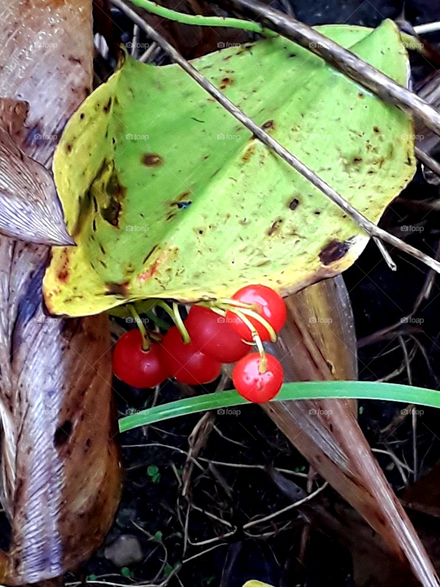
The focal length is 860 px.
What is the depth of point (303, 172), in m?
0.137
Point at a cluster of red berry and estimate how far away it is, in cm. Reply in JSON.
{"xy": [211, 347], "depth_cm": 13.5}
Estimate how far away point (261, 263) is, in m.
0.133
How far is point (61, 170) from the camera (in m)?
0.125
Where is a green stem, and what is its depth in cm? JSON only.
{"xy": [140, 328], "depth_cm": 13.9}
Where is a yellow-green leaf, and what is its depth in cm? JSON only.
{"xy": [223, 179], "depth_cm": 13.9}
